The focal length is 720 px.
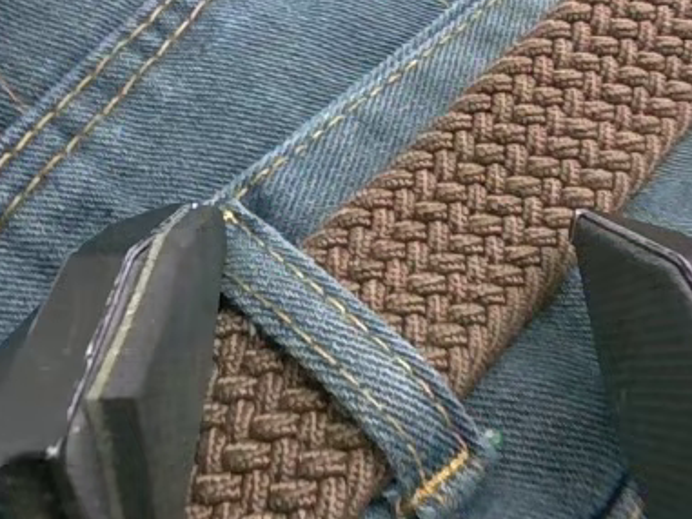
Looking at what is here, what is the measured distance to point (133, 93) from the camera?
0.101 metres

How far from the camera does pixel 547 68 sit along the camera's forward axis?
0.108 m

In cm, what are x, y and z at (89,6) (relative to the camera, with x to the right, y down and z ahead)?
(-3.9, -3.8, 10.3)

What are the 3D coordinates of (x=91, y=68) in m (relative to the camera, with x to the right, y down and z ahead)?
(-0.037, -0.027, 0.099)

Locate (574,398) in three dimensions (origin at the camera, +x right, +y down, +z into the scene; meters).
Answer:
(0.032, 0.019, 0.101)

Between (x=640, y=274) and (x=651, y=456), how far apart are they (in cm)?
1.9

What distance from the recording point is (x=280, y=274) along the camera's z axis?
0.307 feet

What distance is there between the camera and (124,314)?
0.065m

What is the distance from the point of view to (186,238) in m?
0.075

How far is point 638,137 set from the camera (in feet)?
0.353

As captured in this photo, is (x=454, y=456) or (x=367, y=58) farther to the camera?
(x=367, y=58)

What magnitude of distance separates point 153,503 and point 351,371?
31mm

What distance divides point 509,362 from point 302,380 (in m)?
0.032

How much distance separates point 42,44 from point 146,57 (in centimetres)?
1.4

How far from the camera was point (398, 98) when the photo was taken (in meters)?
0.111

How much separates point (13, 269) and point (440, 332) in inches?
2.19

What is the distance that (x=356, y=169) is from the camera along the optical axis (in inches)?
4.17

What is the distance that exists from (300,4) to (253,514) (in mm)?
78

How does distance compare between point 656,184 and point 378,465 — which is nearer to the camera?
point 378,465

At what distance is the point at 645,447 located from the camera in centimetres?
7.7
